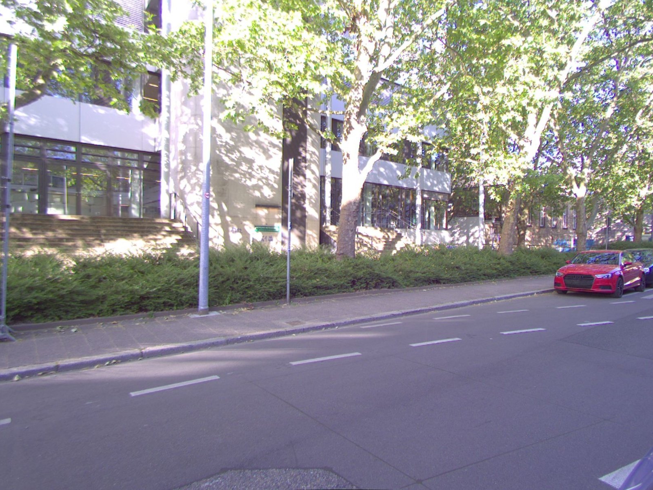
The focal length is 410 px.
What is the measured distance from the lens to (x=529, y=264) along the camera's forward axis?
16711mm

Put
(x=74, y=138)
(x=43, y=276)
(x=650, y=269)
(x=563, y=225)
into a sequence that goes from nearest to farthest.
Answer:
(x=43, y=276) < (x=650, y=269) < (x=74, y=138) < (x=563, y=225)

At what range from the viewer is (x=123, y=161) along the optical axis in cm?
2386

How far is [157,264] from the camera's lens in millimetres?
9022

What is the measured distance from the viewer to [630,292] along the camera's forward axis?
1259 centimetres

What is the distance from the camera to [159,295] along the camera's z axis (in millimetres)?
7982

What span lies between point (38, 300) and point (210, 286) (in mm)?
3048

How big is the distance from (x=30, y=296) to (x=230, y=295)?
342 centimetres

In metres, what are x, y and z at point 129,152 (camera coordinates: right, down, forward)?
(-9.67, -4.36, 20.35)

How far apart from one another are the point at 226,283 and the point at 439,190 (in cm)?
2751

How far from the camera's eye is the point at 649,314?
8536 millimetres

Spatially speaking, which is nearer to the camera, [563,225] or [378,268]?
[378,268]

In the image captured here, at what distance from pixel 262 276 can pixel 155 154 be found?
1362 cm

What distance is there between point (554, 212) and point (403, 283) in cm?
4209

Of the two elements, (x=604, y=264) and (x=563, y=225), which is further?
(x=563, y=225)

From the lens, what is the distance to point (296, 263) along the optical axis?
419 inches

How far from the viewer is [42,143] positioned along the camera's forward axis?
21298 mm

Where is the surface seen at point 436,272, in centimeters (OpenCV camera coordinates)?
(357, 84, 1304)

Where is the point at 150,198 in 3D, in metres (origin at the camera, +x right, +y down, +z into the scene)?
(-9.31, -2.40, 21.90)

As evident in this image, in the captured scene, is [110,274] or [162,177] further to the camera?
[162,177]

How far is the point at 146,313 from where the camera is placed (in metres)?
7.64

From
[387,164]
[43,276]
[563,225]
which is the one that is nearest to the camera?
[43,276]

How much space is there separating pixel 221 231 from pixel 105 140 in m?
7.09
